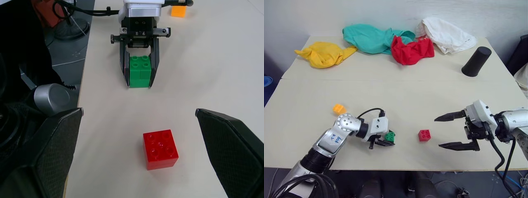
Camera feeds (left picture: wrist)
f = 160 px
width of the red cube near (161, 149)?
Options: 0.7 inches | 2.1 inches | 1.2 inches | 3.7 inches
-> 1.2 inches
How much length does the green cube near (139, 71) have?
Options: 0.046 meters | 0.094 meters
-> 0.046 meters
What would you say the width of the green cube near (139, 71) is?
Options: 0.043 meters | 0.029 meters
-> 0.029 meters
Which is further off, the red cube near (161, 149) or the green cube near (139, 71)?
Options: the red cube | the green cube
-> the green cube
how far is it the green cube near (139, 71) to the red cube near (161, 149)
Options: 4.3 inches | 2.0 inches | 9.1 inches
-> 4.3 inches
